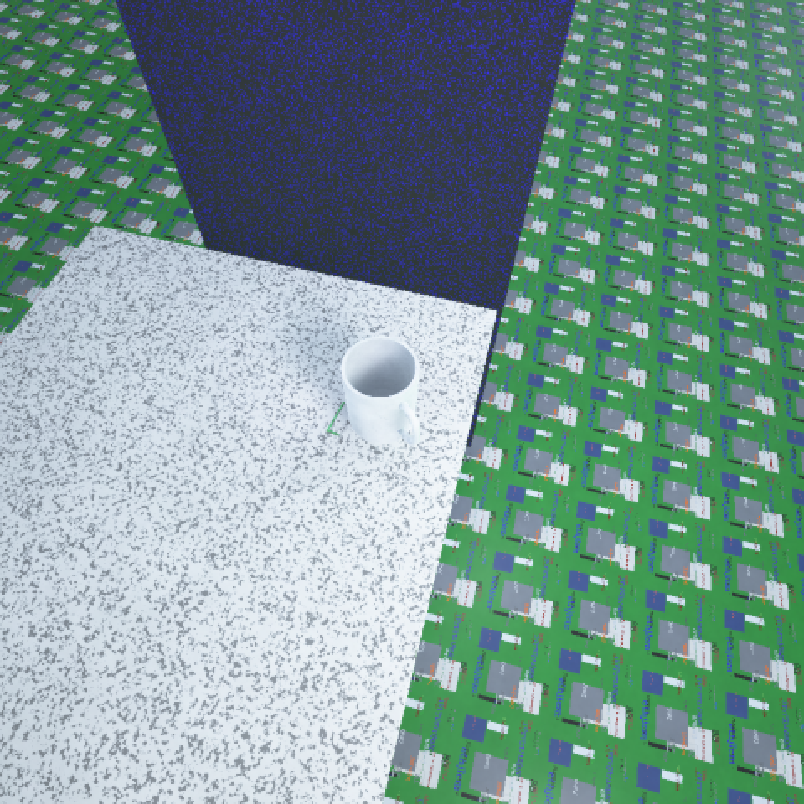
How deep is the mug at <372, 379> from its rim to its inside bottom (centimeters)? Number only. 11
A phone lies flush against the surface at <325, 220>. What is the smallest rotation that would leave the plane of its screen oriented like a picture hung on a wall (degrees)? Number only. 0
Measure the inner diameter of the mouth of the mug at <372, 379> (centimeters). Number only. 8
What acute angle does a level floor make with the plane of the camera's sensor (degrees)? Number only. 31
